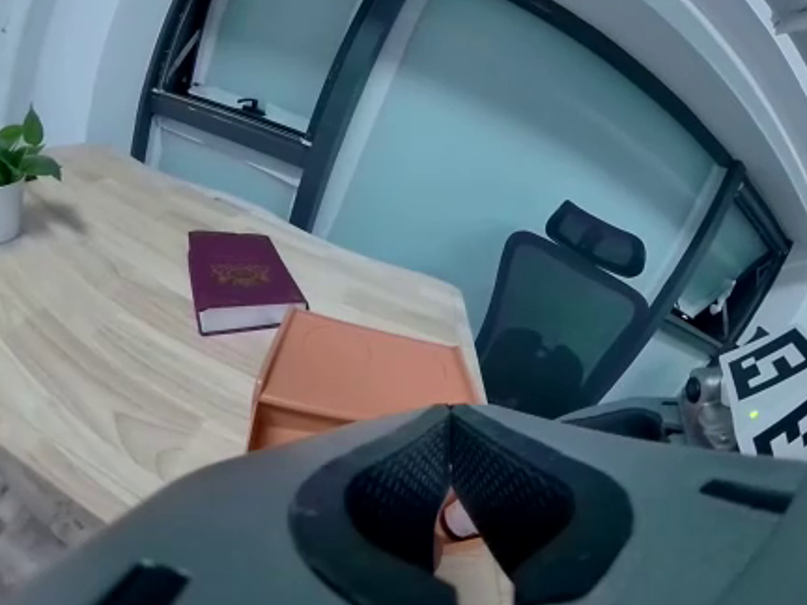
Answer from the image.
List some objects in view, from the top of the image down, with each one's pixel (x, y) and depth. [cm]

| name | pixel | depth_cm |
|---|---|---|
| dark red book | [240, 281] | 36.5 |
| black mesh office chair | [561, 325] | 84.1 |
| orange box | [320, 374] | 27.0 |

